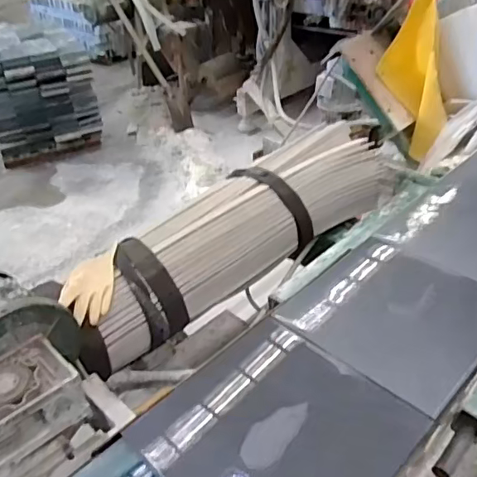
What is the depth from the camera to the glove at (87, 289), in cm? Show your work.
Opposite edges: (116, 243), (95, 325)
True span parallel to the image plane ≈ 18.0 cm
Span in the image = sqrt((116 - 95)^2 + (325 - 243)^2) = 85 px
Focal length ≈ 510 px
Depth = focal length * true span / span in the image = 510 * 18.0 / 85 = 108.0 cm
